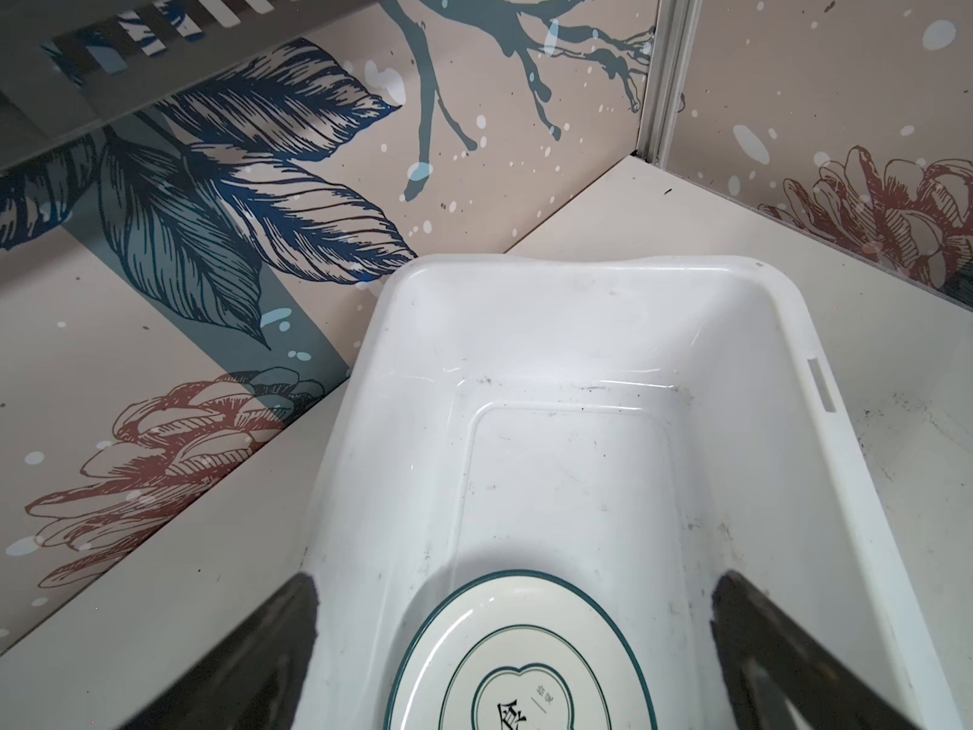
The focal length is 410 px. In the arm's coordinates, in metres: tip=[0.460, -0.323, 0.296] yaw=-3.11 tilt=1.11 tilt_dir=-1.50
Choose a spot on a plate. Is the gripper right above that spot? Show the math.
Plate: pixel (517, 657)
Going straight down, the gripper lands at: (542, 655)
Gap right in the picture ≈ -0.018 m
Gap up in the picture ≈ 0.000 m
Picture right, in the arm's axes = (cos(yaw), sin(yaw)) = (cos(-3.11), sin(-3.11)) = (-1.000, -0.032)
Picture up, in the arm's axes = (-sin(yaw), cos(yaw)) = (0.032, -1.000)
Move = gap right × picture right + gap up × picture up = -0.018 × (-1.000, -0.032) + 0.000 × (0.032, -1.000) = (0.018, 0.001) m
Target = tip + move = (0.460, -0.323) + (0.018, 0.001) = (0.478, -0.322) m
Length of the move = √(0.018² + 0.001²) = 0.018 m
Lined up (within 0.02 m)? 0.018 < 0.02, so yes
